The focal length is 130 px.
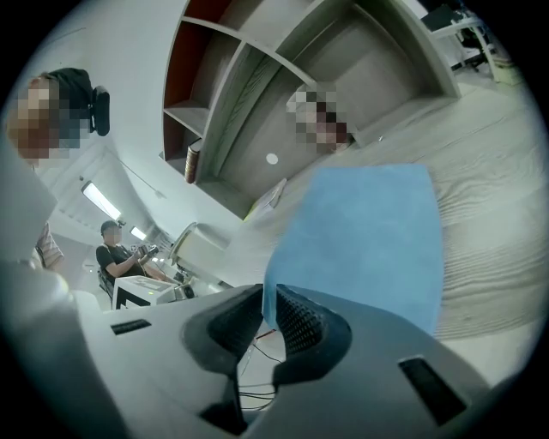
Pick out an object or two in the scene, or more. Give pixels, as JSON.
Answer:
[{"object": "blue cover", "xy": [359, 240]}]

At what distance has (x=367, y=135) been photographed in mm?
234

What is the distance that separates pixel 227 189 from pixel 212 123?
1.272ft

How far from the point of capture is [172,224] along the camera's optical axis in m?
2.111

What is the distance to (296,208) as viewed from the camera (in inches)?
12.26

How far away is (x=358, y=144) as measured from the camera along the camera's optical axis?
250 millimetres

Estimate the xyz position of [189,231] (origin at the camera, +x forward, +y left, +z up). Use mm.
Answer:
(1096, 791, -93)

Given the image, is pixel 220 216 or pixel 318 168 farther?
pixel 220 216

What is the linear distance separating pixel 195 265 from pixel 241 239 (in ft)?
3.041

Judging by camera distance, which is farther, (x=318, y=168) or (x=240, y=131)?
(x=240, y=131)

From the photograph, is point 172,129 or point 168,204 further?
point 168,204

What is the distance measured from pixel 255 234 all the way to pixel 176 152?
602 millimetres

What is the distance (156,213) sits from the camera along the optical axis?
208.2cm

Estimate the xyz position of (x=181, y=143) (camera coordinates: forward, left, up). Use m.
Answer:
(0.515, 0.462, 0.392)

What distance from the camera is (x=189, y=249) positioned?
3.573 ft

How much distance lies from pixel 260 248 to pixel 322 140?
334 millimetres

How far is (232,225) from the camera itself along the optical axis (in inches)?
43.59

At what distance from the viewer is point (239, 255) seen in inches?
16.81
